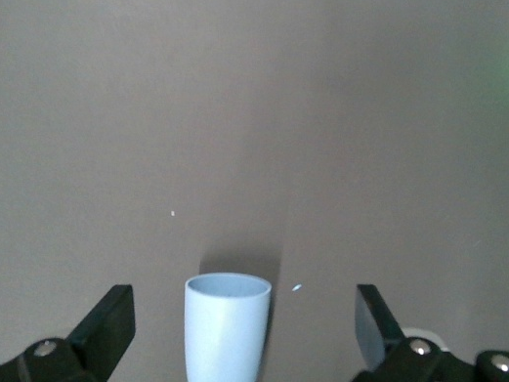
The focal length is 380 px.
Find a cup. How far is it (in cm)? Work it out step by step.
Pixel: (226, 331)
Edges: (185, 335), (265, 335)
Span in pixels = 265 - 185 = 80 px
Physical span ≈ 6.8 cm
Distance = focal length × physical span / span in pixels = 380 × 6.8 / 80 = 32.3 cm
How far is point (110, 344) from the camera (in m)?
0.129
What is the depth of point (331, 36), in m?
0.436
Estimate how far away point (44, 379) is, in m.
0.090
